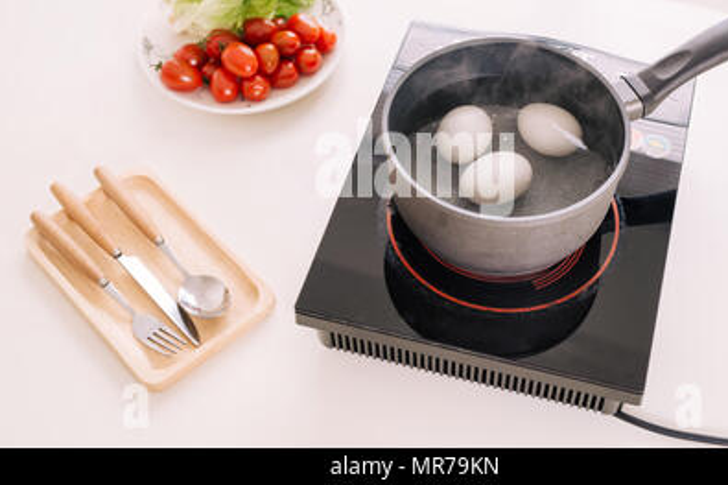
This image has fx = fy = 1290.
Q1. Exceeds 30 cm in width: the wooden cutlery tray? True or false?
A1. False

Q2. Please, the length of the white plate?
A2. 19.3 cm

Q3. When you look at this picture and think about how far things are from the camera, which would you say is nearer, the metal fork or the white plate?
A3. The metal fork

